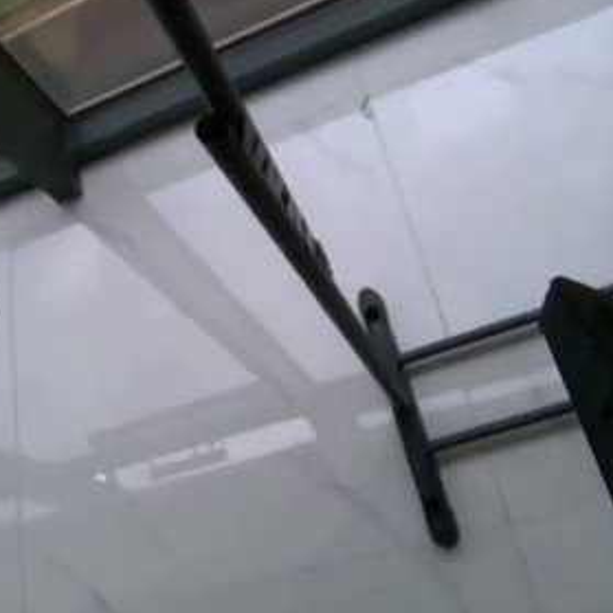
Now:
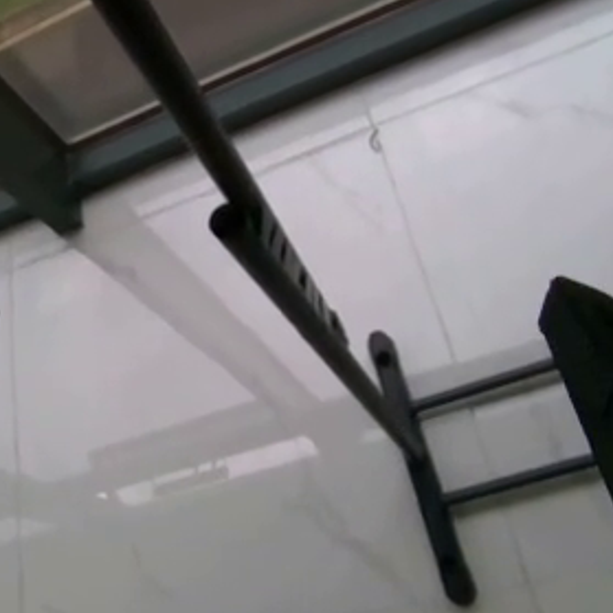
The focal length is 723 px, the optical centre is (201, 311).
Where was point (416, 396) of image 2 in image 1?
[404, 349]
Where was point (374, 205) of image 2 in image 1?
[367, 170]
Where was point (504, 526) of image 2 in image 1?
[487, 470]
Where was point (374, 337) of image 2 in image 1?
[364, 294]
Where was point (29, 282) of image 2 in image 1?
[30, 253]
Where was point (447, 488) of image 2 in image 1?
[432, 436]
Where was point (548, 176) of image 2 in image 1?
[535, 139]
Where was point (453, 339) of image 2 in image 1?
[441, 296]
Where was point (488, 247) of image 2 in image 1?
[477, 208]
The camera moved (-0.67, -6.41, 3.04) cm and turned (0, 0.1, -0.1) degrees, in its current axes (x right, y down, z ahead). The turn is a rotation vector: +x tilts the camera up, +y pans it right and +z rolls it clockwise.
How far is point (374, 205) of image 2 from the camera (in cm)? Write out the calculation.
In image 1: (367, 170)
Lens distortion: small
Without the rotation = (367, 170) rotated by (0, -0.1, 0.1) degrees = (366, 170)
Disparity in y = 170 - 205 = -35 px
Pixels from centre = 170 - 311 = -141 px
Depth = (focal length · move down - pixels from centre · move ahead) / disparity = (723 · (-6.41) - (-141) · 3.04) / (-35) = (-4634.43 - (-428.64)) / (-35) = -4205.79 / (-35) = 120.2 cm
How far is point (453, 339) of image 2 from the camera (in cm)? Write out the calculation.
In image 1: (441, 296)
Lens distortion: small
Without the rotation = (441, 296) rotated by (0, -0.1, 0.1) degrees = (440, 296)
Disparity in y = 296 - 339 = -43 px
Pixels from centre = 296 - 311 = -15 px
Depth = (focal length · move down - pixels from centre · move ahead) / disparity = (723 · (-6.41) - (-15) · 3.04) / (-43) = (-4634.43 - (-45.6)) / (-43) = -4588.83 / (-43) = 106.7 cm
